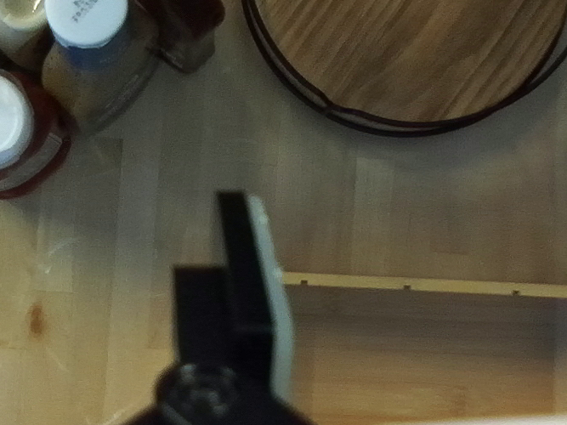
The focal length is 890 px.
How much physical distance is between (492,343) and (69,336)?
0.980 feet

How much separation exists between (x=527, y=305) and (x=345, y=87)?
0.654ft

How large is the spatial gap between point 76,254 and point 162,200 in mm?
74

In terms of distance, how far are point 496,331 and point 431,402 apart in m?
0.07

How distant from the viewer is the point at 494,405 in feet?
2.15

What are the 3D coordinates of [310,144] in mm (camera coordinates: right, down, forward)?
(18, -49, 654)

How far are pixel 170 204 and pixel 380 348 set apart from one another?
17.9cm

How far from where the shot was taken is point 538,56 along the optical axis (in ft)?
2.14

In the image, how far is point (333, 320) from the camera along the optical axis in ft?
2.10

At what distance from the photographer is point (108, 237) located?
2.064 feet

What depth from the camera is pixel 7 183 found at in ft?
1.77

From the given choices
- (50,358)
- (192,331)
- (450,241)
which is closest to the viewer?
(192,331)

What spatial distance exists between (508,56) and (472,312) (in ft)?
0.59

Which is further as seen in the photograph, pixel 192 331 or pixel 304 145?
pixel 304 145

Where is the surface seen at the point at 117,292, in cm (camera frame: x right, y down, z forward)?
(-11.9, 5.8, 62.8)

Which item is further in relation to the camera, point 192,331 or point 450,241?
point 450,241

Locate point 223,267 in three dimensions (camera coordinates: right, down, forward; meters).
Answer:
(-0.010, 0.009, 0.141)

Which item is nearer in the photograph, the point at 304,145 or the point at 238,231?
the point at 238,231

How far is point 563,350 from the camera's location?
651 millimetres

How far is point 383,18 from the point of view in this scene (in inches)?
25.20

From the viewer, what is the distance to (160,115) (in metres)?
0.64

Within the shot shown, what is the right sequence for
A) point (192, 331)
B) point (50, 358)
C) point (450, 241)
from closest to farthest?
1. point (192, 331)
2. point (50, 358)
3. point (450, 241)

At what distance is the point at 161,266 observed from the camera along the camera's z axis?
633 millimetres
